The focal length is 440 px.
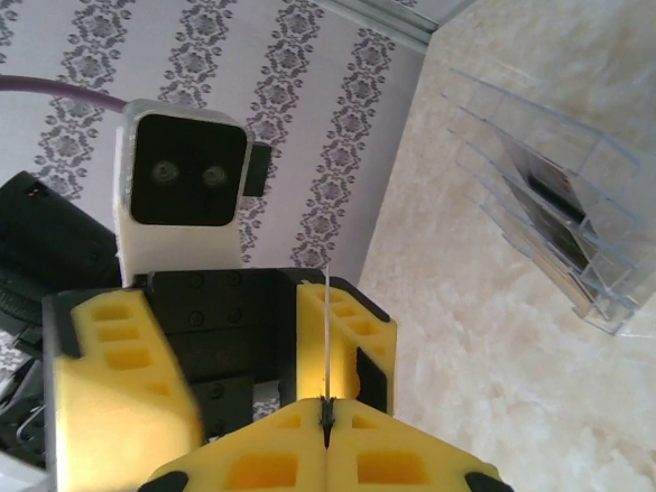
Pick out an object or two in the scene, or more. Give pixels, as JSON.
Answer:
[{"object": "see-through tiered rack", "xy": [562, 196]}]

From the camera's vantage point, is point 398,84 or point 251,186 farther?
point 398,84

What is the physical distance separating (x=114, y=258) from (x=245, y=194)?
0.092 meters

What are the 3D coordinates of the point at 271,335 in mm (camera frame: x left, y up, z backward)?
(25, -40, -194)

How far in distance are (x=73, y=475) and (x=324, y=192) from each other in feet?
2.191

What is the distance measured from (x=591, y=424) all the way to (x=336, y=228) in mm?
531

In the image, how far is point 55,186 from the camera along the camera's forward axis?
0.631 m

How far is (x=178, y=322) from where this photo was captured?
0.560ft

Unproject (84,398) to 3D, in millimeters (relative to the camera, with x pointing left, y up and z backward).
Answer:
(56, -35, -100)

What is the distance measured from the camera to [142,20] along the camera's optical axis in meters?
0.651

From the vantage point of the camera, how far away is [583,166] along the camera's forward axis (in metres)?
0.338

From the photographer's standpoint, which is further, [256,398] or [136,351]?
[256,398]

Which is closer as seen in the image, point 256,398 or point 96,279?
point 256,398

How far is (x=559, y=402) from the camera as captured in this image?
0.298 m

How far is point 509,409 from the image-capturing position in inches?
13.29

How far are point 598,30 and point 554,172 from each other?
0.202 metres

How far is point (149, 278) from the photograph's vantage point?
6.64 inches

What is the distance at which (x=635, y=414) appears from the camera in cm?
24.9
